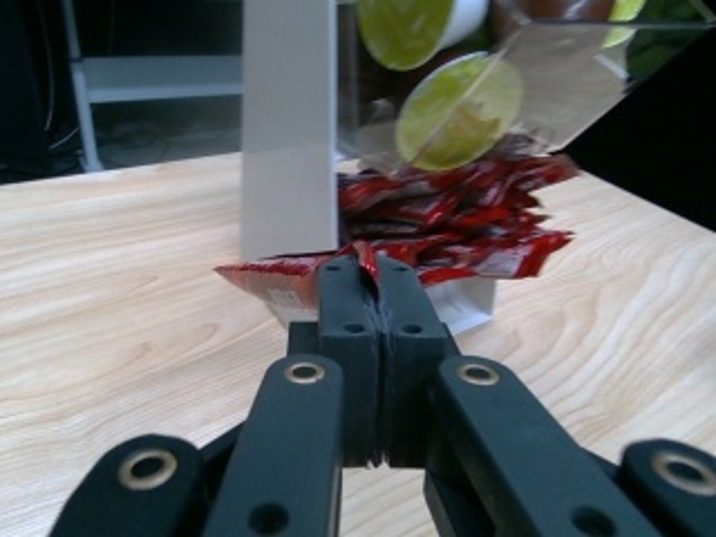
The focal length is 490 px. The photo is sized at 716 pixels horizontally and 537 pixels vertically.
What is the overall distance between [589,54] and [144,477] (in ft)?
0.67

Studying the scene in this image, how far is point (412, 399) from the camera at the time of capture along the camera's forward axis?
0.08 metres

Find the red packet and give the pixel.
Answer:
[287, 269]

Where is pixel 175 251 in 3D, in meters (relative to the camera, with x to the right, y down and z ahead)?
(-0.139, -0.013, 0.358)

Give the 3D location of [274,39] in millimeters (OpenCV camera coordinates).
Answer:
(-42, -114, 238)

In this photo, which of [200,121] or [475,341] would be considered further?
[200,121]

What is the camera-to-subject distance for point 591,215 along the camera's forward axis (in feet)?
1.73

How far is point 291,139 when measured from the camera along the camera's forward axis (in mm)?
247

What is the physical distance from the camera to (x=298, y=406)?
0.06 m

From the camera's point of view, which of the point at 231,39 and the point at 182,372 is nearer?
the point at 182,372

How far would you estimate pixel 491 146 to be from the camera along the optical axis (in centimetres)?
22.3

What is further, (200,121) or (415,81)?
(200,121)

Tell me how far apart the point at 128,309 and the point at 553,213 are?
41.6 centimetres

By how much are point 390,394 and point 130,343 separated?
0.24m

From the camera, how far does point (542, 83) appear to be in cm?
19.9

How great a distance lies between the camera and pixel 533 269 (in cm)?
23.4

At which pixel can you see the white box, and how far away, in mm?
(287, 124), 247 mm

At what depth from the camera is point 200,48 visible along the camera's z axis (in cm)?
190.0

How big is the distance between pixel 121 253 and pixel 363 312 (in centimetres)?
31.0
